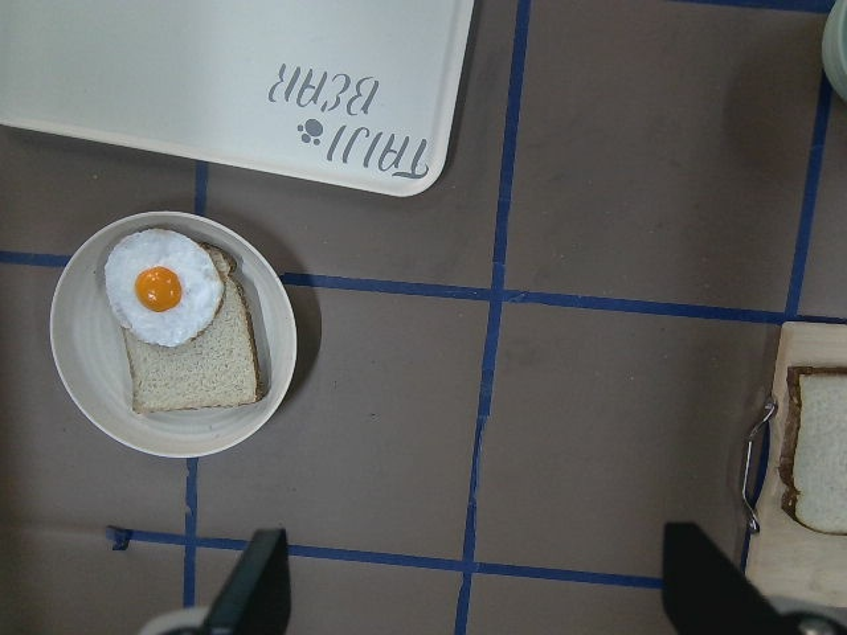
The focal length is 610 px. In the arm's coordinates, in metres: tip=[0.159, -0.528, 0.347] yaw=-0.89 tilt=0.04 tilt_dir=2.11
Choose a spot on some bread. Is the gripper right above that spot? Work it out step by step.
Bread: pixel (813, 462)
Going straight down, the gripper lands at: (459, 351)
Error right in the image ~ 0.280 m
Error up in the image ~ -0.091 m
Image right, in the arm's axes = (cos(yaw), sin(yaw)) = (cos(-0.89), sin(-0.89)) = (0.629, -0.777)
Image up, in the arm's axes = (-sin(yaw), cos(yaw)) = (0.777, 0.629)
Move = error right * image right + error up * image up = 0.280 * (0.629, -0.777) + (-0.091) * (0.777, 0.629) = (0.105, -0.275) m
Goal = tip + move = (0.159, -0.528) + (0.105, -0.275) = (0.264, -0.803) m
Distance to move = sqrt(0.105**2 + (-0.275)**2) = 0.294 m
Lined up (within 0.02 m)? 0.294 >= 0.02, so no
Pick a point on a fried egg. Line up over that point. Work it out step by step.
Fried egg: pixel (163, 278)
Going straight down, the gripper lands at: (459, 351)
Error right in the image ~ -0.229 m
Error up in the image ~ 0.065 m
Image right, in the arm's axes = (cos(yaw), sin(yaw)) = (cos(-0.89), sin(-0.89)) = (0.629, -0.777)
Image up, in the arm's axes = (-sin(yaw), cos(yaw)) = (0.777, 0.629)
Move = error right * image right + error up * image up = -0.229 * (0.629, -0.777) + 0.065 * (0.777, 0.629) = (-0.094, 0.219) m
Goal = tip + move = (0.159, -0.528) + (-0.094, 0.219) = (0.065, -0.309) m
Distance to move = sqrt((-0.094)**2 + 0.219**2) = 0.238 m
Lined up before the move (within 0.02 m)? 0.238 >= 0.02, so no
